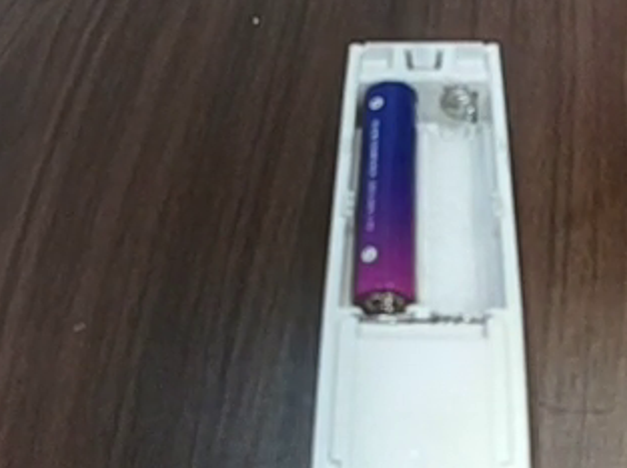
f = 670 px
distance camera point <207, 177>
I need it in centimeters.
Maybe 15.5 cm.
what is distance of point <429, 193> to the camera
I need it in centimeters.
About 11.2 cm from the camera.
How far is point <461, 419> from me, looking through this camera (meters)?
I'd say 0.087 m.
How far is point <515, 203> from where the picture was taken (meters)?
That's 0.133 m.
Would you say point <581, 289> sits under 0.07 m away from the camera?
No.
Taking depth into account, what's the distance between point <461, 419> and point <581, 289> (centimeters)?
roughly 4.8 cm
